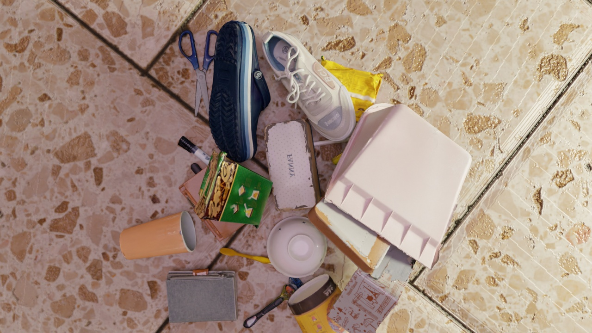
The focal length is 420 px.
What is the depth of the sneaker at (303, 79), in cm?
75.8
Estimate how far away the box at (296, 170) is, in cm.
79.9
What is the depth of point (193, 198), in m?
0.782
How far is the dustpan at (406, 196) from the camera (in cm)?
74.7
